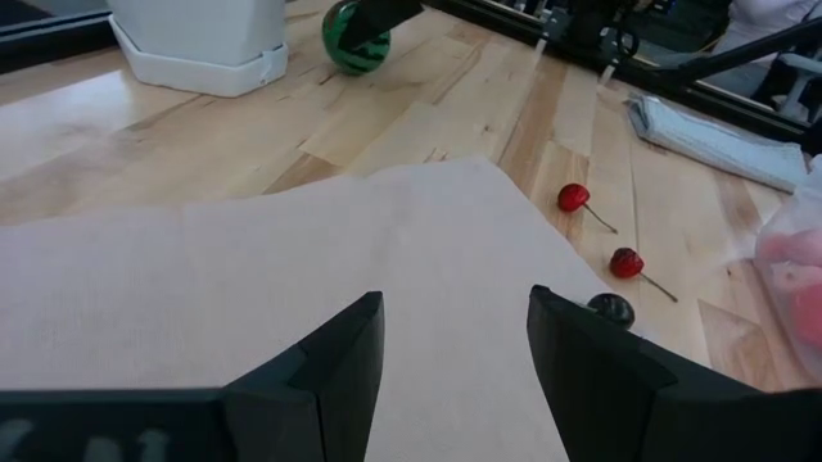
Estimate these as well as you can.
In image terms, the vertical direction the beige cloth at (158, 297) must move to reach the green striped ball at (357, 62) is up.
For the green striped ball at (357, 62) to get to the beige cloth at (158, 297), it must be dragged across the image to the left.
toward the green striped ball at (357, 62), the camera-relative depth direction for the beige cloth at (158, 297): farther
